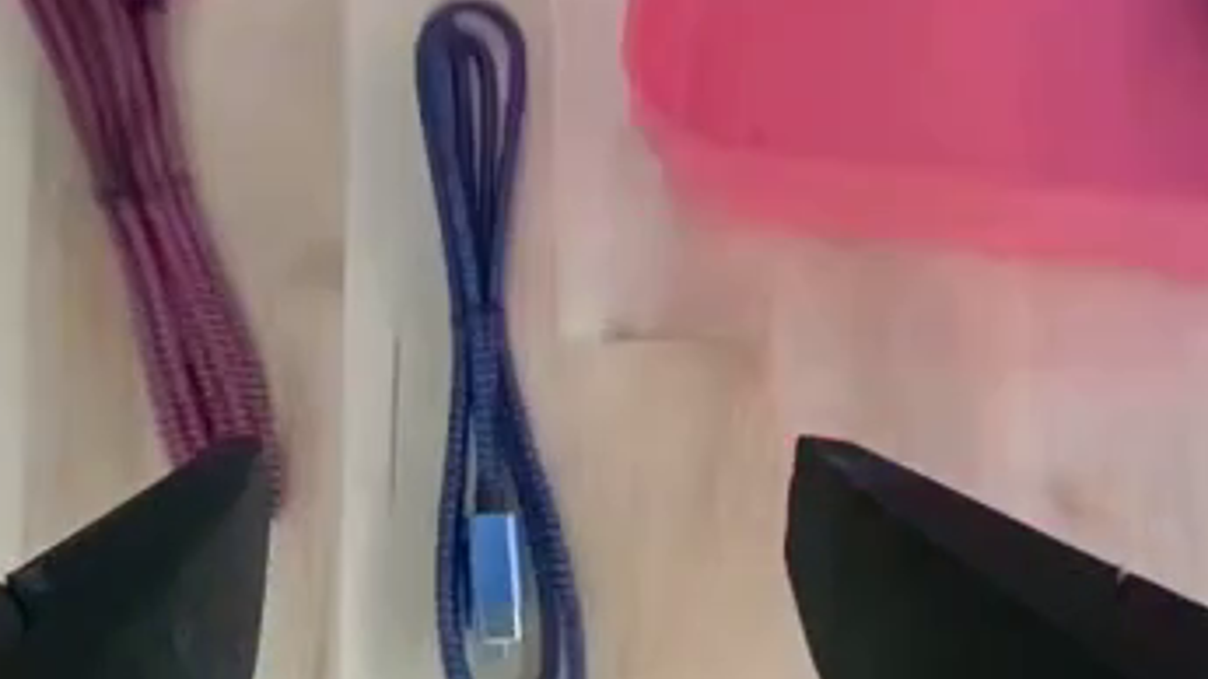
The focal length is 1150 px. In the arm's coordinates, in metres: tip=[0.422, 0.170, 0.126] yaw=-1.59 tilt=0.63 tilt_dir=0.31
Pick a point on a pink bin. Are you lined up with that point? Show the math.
Pink bin: pixel (943, 61)
Where the gripper would land if lowered straight down: (636, 533)
Gap right in the picture ≈ 0.066 m
Gap up in the picture ≈ 0.095 m
Picture right, in the arm's axes = (cos(yaw), sin(yaw)) = (cos(-1.59), sin(-1.59)) = (-0.019, -1.000)
Picture up, in the arm's axes = (-sin(yaw), cos(yaw)) = (1.000, -0.019)
Move = gap right * picture right + gap up * picture up = 0.066 * (-0.019, -1.000) + 0.095 * (1.000, -0.019) = (0.094, -0.068) m
Goal = tip + move = (0.422, 0.170) + (0.094, -0.068) = (0.516, 0.102) m
Distance to move = sqrt(0.094^2 + (-0.068)^2) = 0.116 m
Lined up (within 0.02 m)? 0.116 >= 0.02, so no
